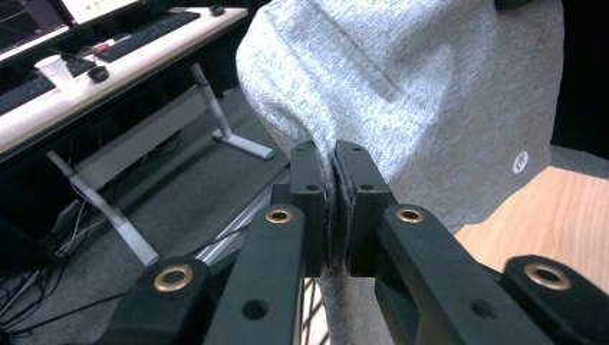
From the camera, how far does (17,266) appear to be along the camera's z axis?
1.231m

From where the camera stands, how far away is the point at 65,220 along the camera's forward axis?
1631mm

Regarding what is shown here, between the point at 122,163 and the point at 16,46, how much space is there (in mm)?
572

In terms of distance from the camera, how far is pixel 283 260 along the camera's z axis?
6.0 centimetres

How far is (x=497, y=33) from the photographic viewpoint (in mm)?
172

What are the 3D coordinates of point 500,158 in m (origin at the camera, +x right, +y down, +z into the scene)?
(0.127, -0.009, 0.201)

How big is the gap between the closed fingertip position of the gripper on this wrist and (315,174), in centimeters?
2.2

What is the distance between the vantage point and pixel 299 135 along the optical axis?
10.9cm

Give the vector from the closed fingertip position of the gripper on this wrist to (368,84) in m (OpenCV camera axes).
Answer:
(0.022, -0.046, 0.043)

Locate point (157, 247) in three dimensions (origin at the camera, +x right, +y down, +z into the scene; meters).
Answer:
(-0.667, 0.340, 1.405)

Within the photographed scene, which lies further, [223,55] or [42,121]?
[223,55]

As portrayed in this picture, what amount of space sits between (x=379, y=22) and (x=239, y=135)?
1810 millimetres

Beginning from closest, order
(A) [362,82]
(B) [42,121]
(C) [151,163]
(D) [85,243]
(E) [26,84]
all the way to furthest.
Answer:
(A) [362,82] < (B) [42,121] < (E) [26,84] < (D) [85,243] < (C) [151,163]

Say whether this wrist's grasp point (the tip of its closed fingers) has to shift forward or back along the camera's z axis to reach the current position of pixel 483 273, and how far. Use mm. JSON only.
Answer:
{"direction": "back", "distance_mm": 56}

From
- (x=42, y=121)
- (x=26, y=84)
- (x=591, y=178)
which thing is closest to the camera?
(x=591, y=178)

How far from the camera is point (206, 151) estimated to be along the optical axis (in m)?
1.876

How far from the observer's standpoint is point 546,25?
0.593 feet

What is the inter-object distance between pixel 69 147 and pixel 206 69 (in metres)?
0.999

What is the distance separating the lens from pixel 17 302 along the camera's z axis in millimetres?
1350

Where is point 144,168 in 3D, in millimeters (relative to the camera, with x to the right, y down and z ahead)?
(-972, -24, 1884)

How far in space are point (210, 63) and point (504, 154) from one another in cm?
222.4

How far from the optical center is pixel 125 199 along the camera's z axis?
67.31 inches

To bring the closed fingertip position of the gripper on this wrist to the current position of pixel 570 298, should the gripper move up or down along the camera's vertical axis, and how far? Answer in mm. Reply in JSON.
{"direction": "down", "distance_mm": 19}

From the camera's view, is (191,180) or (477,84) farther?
(191,180)

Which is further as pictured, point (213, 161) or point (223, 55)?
point (223, 55)

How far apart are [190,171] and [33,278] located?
846mm

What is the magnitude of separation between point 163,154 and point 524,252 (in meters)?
1.953
